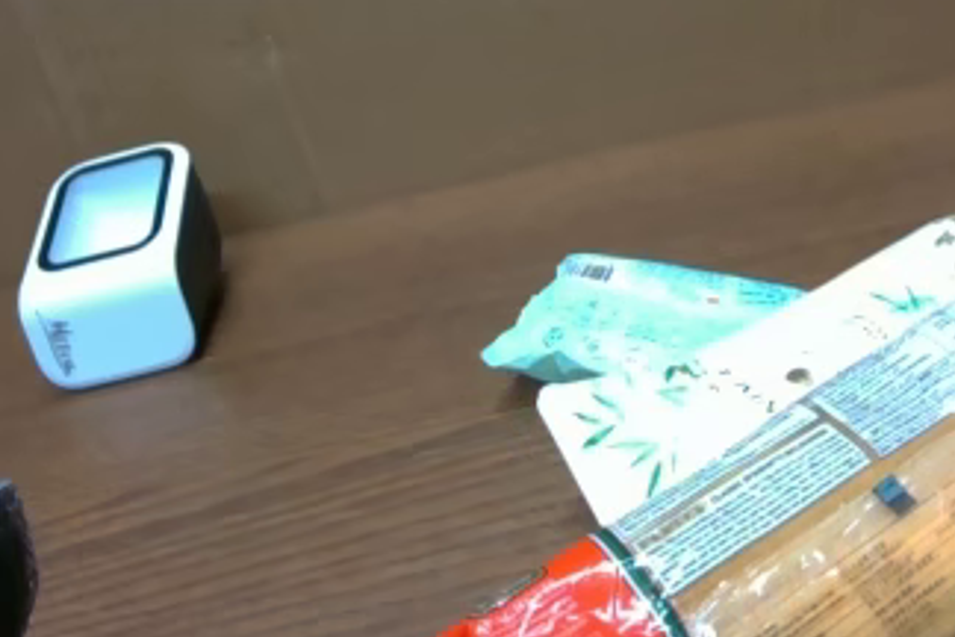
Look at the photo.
Which direction and how far sideways to align the fingertips with the red-ended packet at 758,600? A rough figure will do. Say it as you would aloud. -> seven centimetres right
Along the line the hand is pointing, how far ahead of the fingertips does the red-ended packet at 758,600 lie? A rough figure will do. Say it as you would aloud. -> eleven centimetres
Up or down, going by the wrist camera, to point the end effector at the red-ended packet at 758,600? -> down
